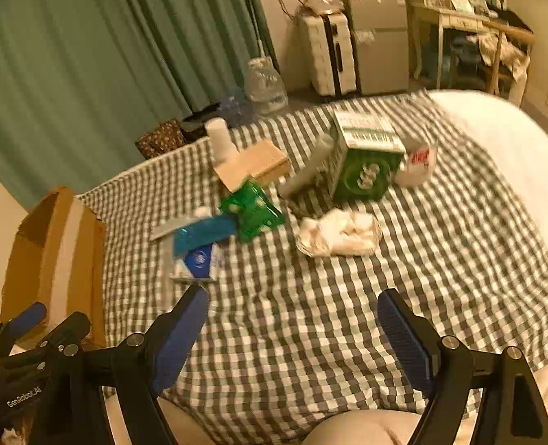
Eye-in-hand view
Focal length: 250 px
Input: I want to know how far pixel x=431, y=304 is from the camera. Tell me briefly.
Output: The estimated depth of pixel x=431, y=304 from the camera is 22.5 cm.
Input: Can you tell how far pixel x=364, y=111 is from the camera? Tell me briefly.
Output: Pixel x=364, y=111 lies at roughly 41.8 cm from the camera.
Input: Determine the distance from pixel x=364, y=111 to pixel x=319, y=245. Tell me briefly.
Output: From pixel x=364, y=111 to pixel x=319, y=245 it is 30.3 cm.
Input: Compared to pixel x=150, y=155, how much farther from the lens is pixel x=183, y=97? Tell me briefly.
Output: The range offset of pixel x=183, y=97 beyond pixel x=150, y=155 is 31.1 cm.
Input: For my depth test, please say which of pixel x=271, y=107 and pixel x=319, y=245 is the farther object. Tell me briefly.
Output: Of pixel x=271, y=107 and pixel x=319, y=245, the one farther from the camera is pixel x=271, y=107.
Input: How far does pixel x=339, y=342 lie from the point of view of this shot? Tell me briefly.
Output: From where the picture was taken, pixel x=339, y=342 is about 23.6 cm away.
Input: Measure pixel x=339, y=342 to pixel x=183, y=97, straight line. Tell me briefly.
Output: The segment joining pixel x=339, y=342 and pixel x=183, y=97 has a length of 217.1 cm.
